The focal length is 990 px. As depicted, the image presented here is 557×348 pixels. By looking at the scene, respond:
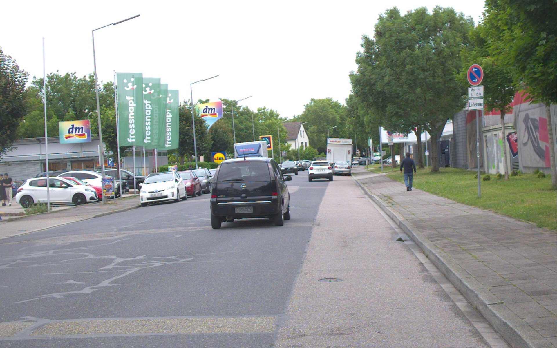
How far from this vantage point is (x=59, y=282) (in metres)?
13.3

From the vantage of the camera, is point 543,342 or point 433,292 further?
point 433,292

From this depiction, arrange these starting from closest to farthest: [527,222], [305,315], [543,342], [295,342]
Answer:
[543,342]
[295,342]
[305,315]
[527,222]

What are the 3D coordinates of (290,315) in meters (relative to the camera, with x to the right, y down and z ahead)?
(0.14, 1.40, 9.66)

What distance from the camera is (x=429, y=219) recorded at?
22.5 meters

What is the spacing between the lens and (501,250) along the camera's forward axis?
14402mm

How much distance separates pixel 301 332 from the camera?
867 centimetres

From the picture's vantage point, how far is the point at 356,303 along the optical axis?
10623mm

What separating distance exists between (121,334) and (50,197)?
4104cm

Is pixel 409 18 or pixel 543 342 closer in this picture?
pixel 543 342

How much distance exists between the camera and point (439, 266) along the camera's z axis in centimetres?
1435

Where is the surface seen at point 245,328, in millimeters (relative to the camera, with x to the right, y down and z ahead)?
(-277, 1417, 8984)

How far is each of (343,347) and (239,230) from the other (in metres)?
13.8

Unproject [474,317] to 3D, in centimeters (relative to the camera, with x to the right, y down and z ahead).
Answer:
(193, 143, 972)

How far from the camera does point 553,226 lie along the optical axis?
17483 mm

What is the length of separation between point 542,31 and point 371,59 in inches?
1651

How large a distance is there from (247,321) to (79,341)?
1670 millimetres

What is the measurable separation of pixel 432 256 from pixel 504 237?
1.41m

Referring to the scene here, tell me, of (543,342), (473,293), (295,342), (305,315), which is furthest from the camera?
(473,293)

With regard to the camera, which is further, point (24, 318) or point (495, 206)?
point (495, 206)

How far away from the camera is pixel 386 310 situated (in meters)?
9.98

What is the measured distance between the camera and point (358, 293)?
446 inches

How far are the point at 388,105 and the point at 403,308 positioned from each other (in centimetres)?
5197
